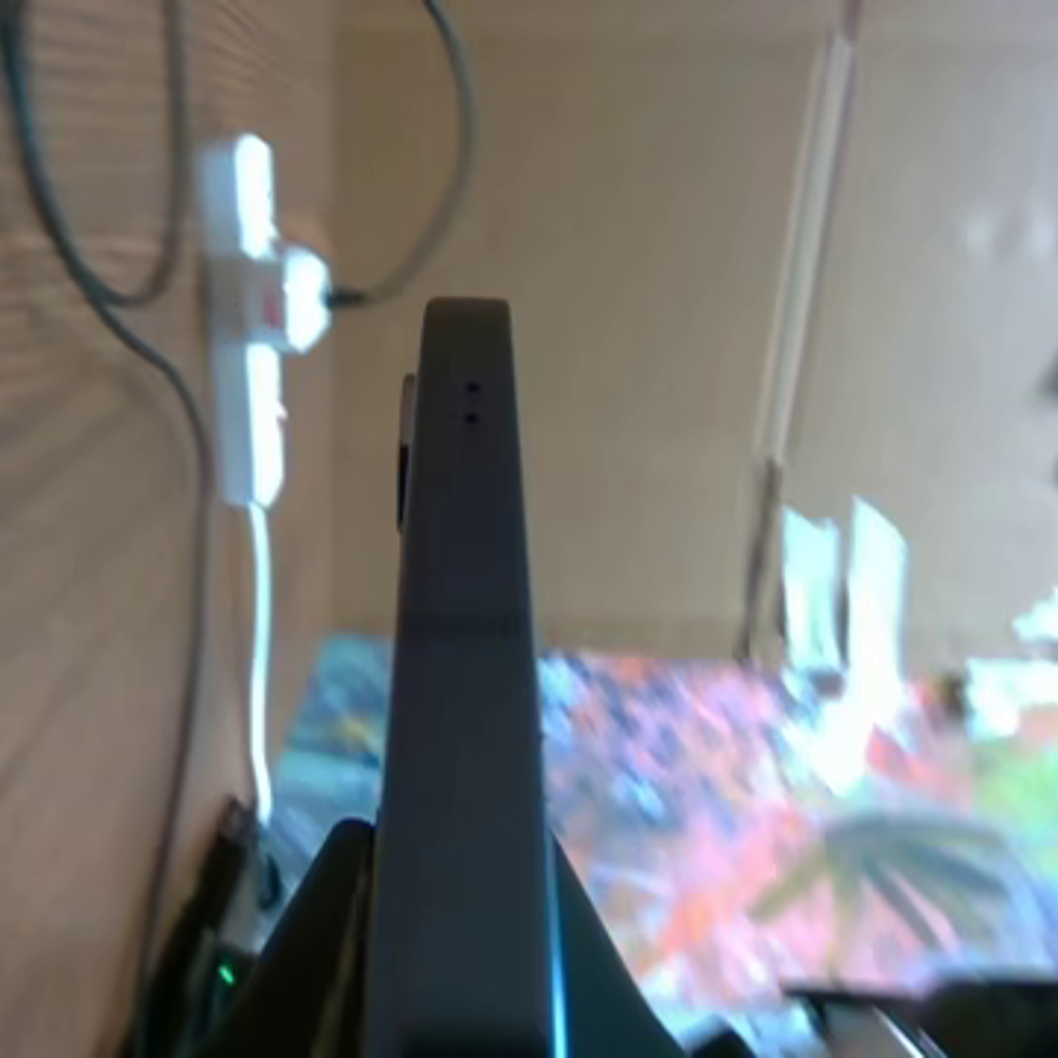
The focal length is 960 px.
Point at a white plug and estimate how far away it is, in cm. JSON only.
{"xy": [268, 277], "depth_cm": 50.6}
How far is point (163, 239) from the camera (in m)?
0.448
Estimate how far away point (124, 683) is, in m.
0.436
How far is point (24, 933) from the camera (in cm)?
34.8
